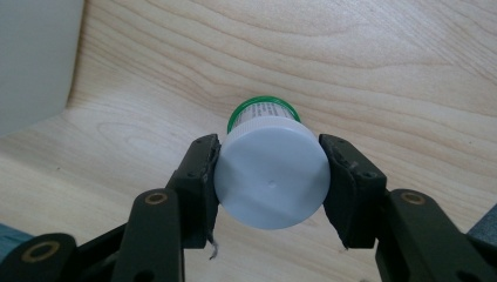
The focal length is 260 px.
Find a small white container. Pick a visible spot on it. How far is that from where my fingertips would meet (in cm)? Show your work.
Where the fingertips would meet: at (268, 155), depth ≈ 11.2 cm
Small white container: at (271, 173), depth ≈ 8.4 cm
Ahead = object depth - fingertip depth = 8.4 - 11.2 = -2.8 cm
Right of the fingertips ≈ -0.1 cm
Down from the fingertips ≈ 0.4 cm
Straight-line distance = sqrt(ahead^2 + right^2 + down^2) = sqrt((-2.8)^2 + (-0.1)^2 + 0.4^2) = 2.8 cm
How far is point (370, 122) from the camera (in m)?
0.162
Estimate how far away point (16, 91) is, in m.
0.122
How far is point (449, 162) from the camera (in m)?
0.167
